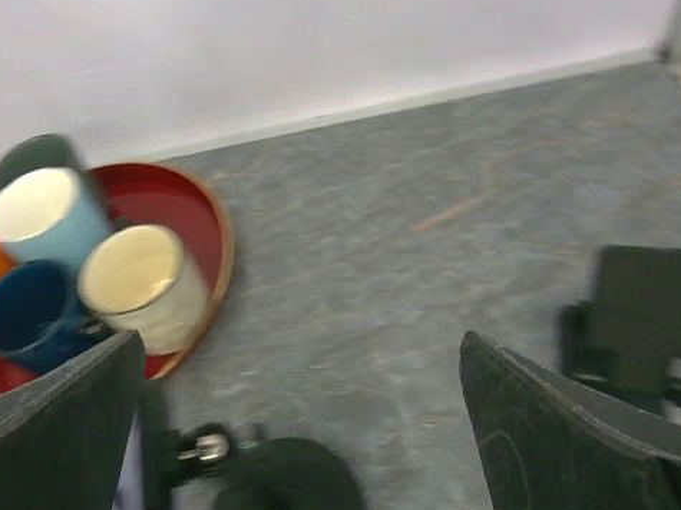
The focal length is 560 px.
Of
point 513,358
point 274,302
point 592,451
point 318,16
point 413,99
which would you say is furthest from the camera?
point 413,99

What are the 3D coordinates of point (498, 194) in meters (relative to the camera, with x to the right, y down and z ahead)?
(0.149, -0.058, 0.542)

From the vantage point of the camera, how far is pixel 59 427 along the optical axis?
0.10m

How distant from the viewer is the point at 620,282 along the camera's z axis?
0.34 metres

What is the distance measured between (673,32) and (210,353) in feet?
1.93

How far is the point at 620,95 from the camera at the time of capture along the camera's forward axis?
59.2cm

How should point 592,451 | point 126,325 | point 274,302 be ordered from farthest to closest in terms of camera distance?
1. point 274,302
2. point 126,325
3. point 592,451

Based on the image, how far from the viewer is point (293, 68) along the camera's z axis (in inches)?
24.13

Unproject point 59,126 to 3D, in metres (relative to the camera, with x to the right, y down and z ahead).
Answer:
(-0.327, -0.150, 0.635)

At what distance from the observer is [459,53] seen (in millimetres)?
623

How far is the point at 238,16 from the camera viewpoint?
22.04 inches

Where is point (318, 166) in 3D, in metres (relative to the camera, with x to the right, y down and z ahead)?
(-0.023, -0.094, 0.599)

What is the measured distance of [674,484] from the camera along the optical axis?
0.213 feet

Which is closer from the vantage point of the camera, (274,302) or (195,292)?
(195,292)

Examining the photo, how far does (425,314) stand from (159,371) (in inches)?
9.22

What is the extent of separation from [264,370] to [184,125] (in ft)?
1.10

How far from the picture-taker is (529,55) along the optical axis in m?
0.63

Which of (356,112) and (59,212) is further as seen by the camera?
(356,112)

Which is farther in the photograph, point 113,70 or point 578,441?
point 113,70

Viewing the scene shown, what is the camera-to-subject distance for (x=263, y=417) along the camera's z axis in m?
0.45

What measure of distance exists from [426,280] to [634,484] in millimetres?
428

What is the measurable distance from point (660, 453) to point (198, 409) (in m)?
0.43

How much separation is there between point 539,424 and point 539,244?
42.8cm
